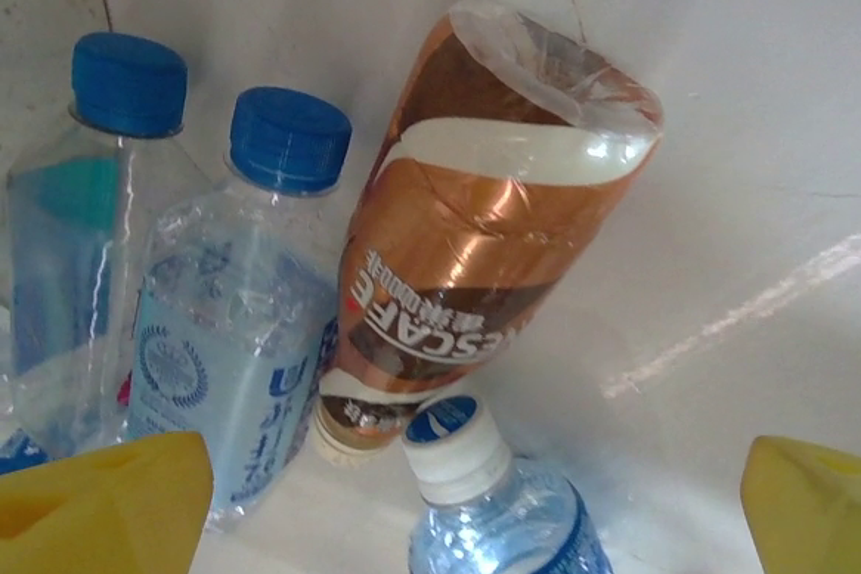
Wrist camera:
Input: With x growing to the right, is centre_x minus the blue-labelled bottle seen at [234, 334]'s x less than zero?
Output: no
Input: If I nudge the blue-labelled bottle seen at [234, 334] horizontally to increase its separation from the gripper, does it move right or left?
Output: left
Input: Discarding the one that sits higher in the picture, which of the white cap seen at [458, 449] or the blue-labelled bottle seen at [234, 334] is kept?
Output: the white cap
